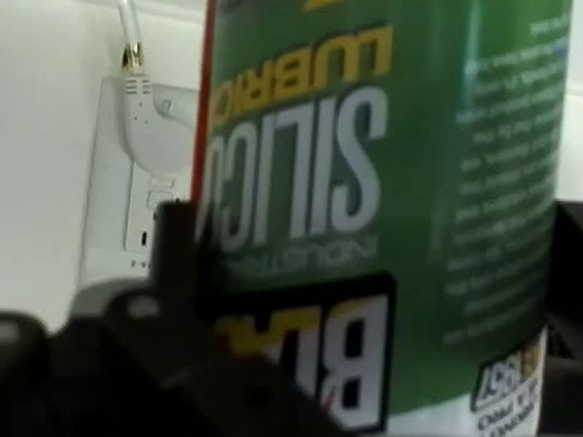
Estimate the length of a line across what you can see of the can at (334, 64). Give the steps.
True size ≈ 5.8 cm
Edges: (205, 53), (565, 85)
Size in pixels = √((565 − 205)² + (85 − 53)²) = 361 px
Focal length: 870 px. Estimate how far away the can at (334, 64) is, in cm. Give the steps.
Depth = focal length × true size / size in pixels = 870 × 5.8 / 361 = 14.0 cm
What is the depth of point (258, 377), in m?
0.098
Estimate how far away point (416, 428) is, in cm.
13.2
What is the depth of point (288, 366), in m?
0.133
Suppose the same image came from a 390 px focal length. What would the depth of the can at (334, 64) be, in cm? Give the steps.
Depth = focal length × true size / size in pixels = 390 × 5.8 / 361 = 6.3 cm
